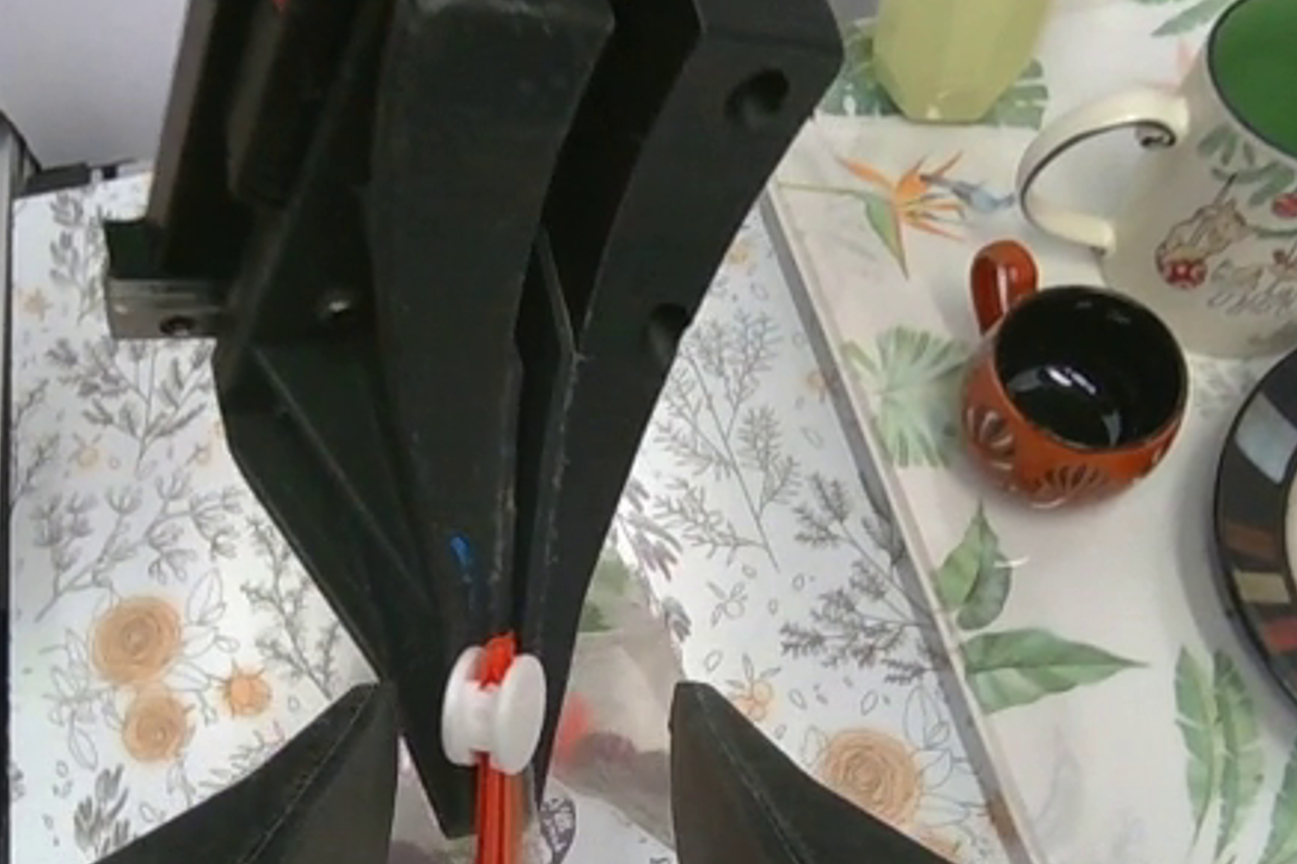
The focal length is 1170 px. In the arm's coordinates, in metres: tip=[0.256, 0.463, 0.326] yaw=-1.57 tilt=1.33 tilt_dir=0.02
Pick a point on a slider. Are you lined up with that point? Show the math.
Slider: at (494, 705)
Going straight down, the gripper lands at: (539, 750)
Error right in the picture ≈ -0.005 m
Error up in the picture ≈ 0.004 m
Picture right, in the arm's axes = (cos(yaw), sin(yaw)) = (cos(-1.57), sin(-1.57)) = (0.001, -1.000)
Picture up, in the arm's axes = (-sin(yaw), cos(yaw)) = (1.000, 0.001)
Move = error right × picture right + error up × picture up = -0.005 × (0.001, -1.000) + 0.004 × (1.000, 0.001) = (0.004, 0.005) m
Goal = tip + move = (0.256, 0.463) + (0.004, 0.005) = (0.260, 0.468) m
Distance to move = √(0.004² + 0.005²) = 0.006 m
Lined up (within 0.02 m)? 0.006 < 0.02, so yes
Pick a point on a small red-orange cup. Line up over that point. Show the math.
Small red-orange cup: at (1078, 387)
Going straight down, the gripper lands at: (539, 750)
Error right in the picture ≈ 0.202 m
Error up in the picture ≈ 0.227 m
Picture right, in the arm's axes = (cos(yaw), sin(yaw)) = (cos(-1.57), sin(-1.57)) = (0.001, -1.000)
Picture up, in the arm's axes = (-sin(yaw), cos(yaw)) = (1.000, 0.001)
Move = error right × picture right + error up × picture up = 0.202 × (0.001, -1.000) + 0.227 × (1.000, 0.001) = (0.227, -0.202) m
Goal = tip + move = (0.256, 0.463) + (0.227, -0.202) = (0.483, 0.261) m
Distance to move = √(0.227² + (-0.202)²) = 0.304 m
Lined up to begin with (within 0.02 m)? 0.304 ≥ 0.02, so no
